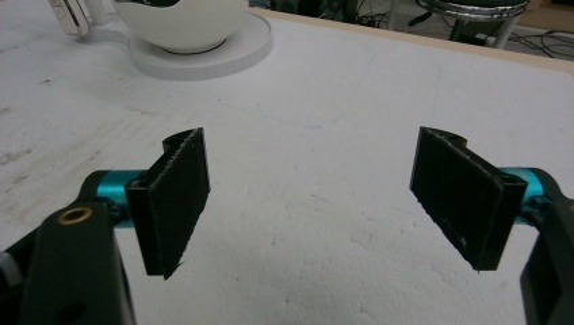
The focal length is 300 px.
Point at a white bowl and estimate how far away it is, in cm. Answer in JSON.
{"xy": [188, 27], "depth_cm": 27.0}
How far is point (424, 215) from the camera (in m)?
0.183
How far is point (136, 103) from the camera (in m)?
0.271
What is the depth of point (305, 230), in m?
0.177
